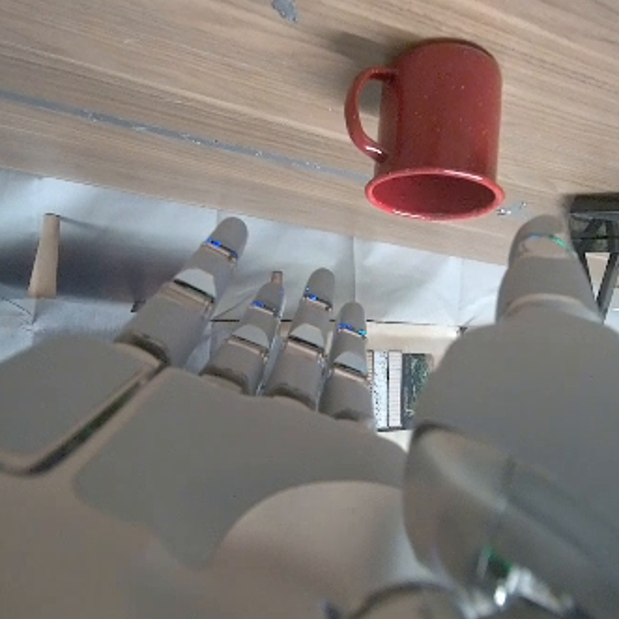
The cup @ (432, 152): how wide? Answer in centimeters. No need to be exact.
9
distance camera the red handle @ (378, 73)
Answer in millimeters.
261
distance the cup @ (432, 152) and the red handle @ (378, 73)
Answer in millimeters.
64
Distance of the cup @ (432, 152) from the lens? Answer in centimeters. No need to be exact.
24
